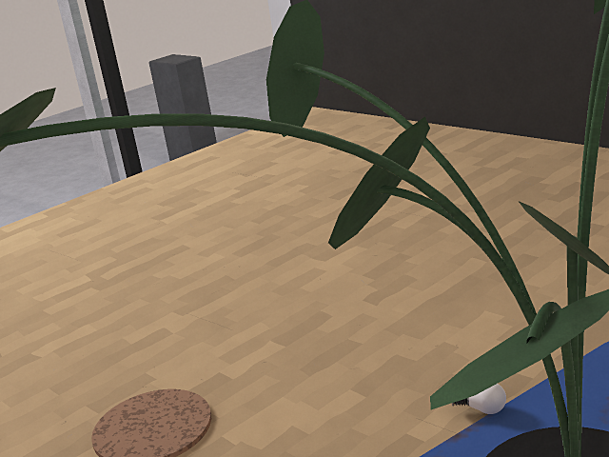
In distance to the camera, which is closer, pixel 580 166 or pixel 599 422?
pixel 599 422

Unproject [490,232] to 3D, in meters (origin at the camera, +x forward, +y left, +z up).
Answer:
(0.386, -0.084, -0.002)

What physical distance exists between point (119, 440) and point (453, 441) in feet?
0.781

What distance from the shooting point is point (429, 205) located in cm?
37.6

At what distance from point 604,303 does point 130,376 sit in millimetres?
503

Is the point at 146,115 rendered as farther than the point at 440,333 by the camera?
No

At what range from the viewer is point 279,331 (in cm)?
73.9

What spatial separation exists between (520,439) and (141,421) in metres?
0.311

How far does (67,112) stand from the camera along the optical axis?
16.606 ft

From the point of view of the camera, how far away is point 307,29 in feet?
1.646

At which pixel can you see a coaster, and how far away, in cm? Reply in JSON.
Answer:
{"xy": [152, 425], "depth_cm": 63.1}

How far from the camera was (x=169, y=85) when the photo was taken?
3577mm

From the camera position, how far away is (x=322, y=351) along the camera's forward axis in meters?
0.699

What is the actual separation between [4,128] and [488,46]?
0.932m

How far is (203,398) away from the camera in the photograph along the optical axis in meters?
0.654

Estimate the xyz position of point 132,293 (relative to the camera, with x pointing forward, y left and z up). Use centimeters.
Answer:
(85.1, 17.0, -6.5)

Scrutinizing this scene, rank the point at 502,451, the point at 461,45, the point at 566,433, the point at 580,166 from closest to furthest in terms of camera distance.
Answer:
the point at 566,433 → the point at 502,451 → the point at 580,166 → the point at 461,45

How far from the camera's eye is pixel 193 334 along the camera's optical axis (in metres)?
0.756
